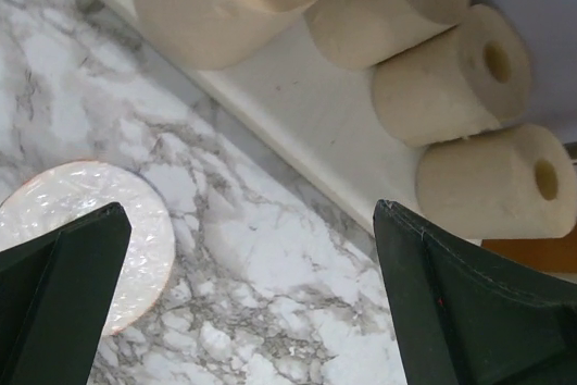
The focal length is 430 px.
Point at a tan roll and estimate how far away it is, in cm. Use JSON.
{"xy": [501, 184], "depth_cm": 37.9}
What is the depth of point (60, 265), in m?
0.101
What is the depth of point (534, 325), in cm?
6.1
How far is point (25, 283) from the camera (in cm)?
8.7
